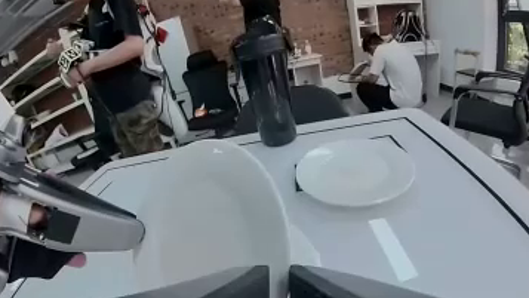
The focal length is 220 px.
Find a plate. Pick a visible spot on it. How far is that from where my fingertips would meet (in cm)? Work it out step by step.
Where the fingertips would meet: pixel (265, 260), depth ≈ 10.7 cm
Plate: pixel (345, 172), depth ≈ 29.3 cm
Ahead = object depth − fingertip depth = 29.3 − 10.7 = 18.6 cm
Right of the fingertips ≈ 9.6 cm
Down from the fingertips ≈ -3.0 cm
Total distance = √(ahead² + right² + down²) = √(18.6² + 9.6² + (-3.0)²) = 21.1 cm
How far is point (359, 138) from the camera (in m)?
0.370
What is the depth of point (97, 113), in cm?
206.3
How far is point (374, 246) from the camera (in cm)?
18.8
